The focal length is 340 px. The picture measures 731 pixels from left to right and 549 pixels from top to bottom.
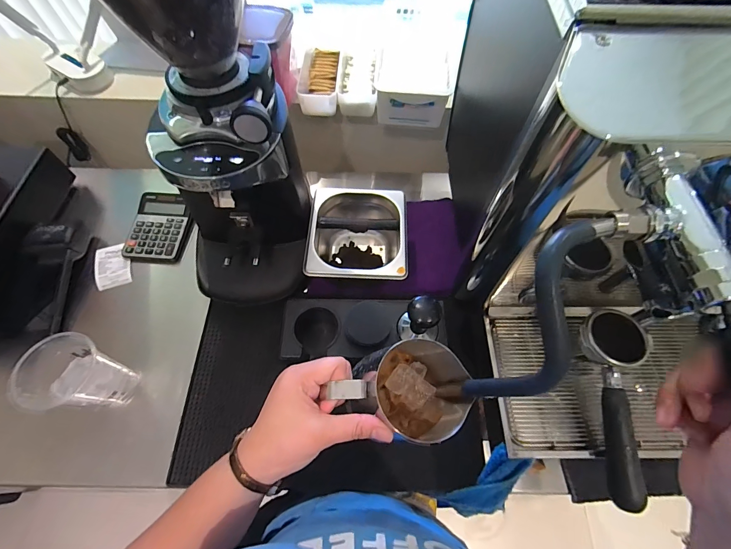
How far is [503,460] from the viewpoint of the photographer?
405 mm

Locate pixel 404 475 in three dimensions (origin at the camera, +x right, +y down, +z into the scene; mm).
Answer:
(57, 288, 492)

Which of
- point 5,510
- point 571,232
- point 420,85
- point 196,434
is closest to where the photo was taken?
point 571,232

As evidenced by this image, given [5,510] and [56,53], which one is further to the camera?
[5,510]

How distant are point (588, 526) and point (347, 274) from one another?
1275 mm

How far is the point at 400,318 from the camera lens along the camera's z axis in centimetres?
50.2

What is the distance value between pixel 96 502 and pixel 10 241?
1.020 m

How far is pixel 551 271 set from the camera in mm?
202

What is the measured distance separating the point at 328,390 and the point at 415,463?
0.291m

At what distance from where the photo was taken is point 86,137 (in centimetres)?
78.4

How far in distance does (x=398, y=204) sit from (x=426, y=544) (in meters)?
0.454

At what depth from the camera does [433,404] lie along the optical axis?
0.333m

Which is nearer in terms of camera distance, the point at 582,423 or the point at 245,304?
the point at 582,423

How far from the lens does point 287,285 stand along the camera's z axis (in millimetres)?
590

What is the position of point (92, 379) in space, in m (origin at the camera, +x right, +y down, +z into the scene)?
(-0.364, 0.140, 0.457)

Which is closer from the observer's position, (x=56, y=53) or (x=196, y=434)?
(x=196, y=434)

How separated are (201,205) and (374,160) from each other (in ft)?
1.403

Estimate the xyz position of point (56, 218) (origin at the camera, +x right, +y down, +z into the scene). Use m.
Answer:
(-0.623, -0.113, 0.688)

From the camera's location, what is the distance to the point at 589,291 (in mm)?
502

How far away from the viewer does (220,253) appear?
0.553m

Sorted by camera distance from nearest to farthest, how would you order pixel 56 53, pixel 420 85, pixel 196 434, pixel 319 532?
pixel 319 532
pixel 196 434
pixel 420 85
pixel 56 53

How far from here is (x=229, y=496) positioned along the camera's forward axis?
0.877 feet

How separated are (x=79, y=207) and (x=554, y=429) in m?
0.969
